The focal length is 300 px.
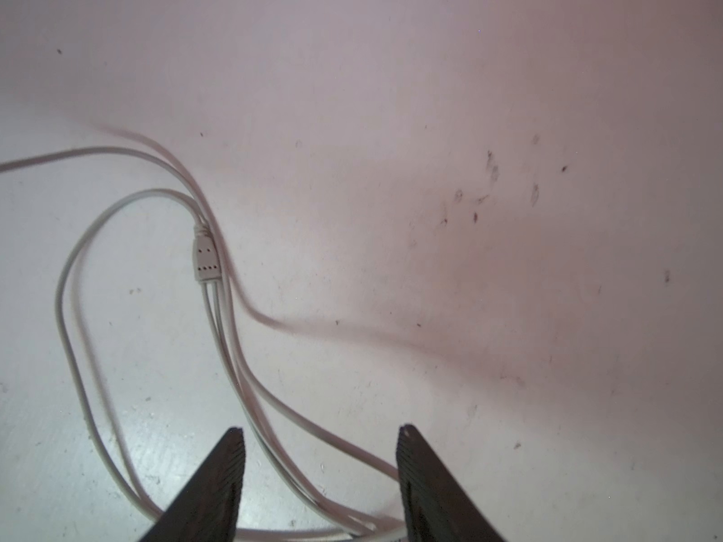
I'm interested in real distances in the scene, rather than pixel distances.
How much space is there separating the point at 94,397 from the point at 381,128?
23.7 centimetres

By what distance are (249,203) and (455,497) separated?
0.560 feet

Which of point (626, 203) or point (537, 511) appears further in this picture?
point (626, 203)

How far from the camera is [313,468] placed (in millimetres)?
164

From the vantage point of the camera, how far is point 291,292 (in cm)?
17.7

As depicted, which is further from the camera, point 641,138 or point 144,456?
point 641,138

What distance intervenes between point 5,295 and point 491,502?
1.051 ft

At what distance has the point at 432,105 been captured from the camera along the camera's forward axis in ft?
0.636

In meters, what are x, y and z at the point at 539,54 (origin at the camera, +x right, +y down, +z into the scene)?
(0.105, -0.122, 0.198)

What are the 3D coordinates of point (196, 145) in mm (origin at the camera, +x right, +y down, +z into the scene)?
(-111, -79, 190)

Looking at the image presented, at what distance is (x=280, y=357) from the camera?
0.172 m

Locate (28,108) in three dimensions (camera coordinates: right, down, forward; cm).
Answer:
(-25.0, -11.5, 19.5)

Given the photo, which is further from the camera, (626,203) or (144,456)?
(626,203)

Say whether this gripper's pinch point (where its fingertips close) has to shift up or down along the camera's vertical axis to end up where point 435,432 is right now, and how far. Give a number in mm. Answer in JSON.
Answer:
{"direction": "down", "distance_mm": 29}

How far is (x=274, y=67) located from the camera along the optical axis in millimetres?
198

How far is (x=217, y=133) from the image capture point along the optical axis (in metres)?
0.191

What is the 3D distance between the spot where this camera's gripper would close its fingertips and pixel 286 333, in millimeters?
87

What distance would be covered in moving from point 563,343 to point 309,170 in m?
0.167

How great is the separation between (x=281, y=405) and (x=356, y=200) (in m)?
0.120

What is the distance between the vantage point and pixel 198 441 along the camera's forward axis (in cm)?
16.5

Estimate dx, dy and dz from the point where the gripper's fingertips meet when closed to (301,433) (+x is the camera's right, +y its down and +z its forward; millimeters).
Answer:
(-20, 35, 73)

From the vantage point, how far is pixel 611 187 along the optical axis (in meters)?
0.187

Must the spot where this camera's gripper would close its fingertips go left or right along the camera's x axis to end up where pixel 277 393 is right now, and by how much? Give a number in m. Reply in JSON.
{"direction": "left", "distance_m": 0.035}

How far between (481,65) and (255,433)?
24.5 cm

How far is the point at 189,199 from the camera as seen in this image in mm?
185
